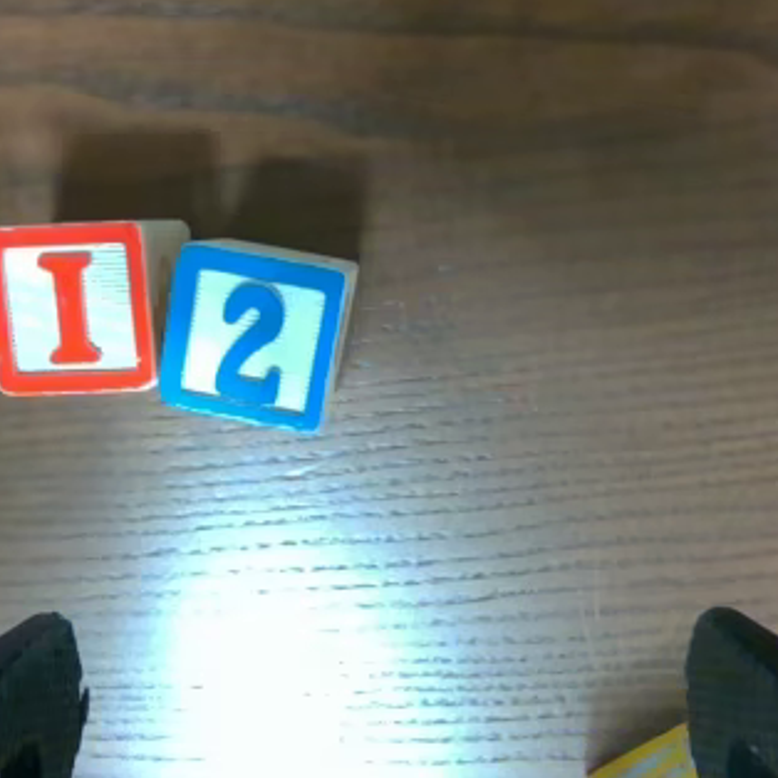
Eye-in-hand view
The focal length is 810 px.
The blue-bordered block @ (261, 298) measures 3.0 centimetres across.
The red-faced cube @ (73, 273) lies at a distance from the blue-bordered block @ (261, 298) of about 3.3 centimetres.
